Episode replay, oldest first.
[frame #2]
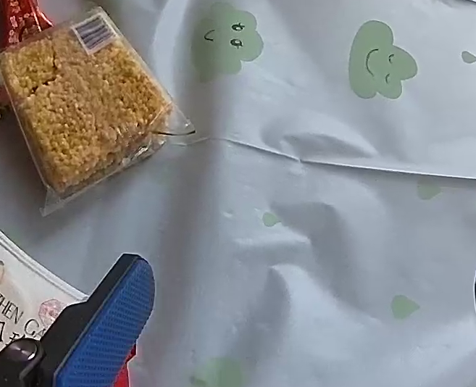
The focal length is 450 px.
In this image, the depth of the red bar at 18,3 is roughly 9.8 in.
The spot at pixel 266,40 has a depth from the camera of 10.2 in.
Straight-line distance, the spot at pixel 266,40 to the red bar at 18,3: 6.6 in.
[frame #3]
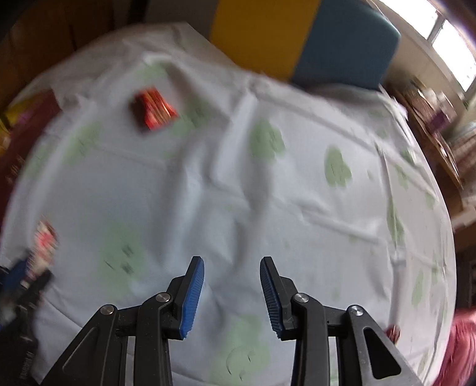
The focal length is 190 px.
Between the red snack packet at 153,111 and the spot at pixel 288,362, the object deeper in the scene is the red snack packet at 153,111.
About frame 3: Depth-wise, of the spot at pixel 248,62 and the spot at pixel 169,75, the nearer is the spot at pixel 169,75.
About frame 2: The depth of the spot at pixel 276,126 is 9.1 in.
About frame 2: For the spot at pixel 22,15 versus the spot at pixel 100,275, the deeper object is the spot at pixel 22,15.
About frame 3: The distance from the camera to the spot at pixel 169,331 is 2.2 in.
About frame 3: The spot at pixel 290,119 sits 9.9 in from the camera.
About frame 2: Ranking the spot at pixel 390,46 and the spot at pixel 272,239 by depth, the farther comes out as the spot at pixel 390,46.
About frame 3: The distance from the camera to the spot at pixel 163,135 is 7.6 in.
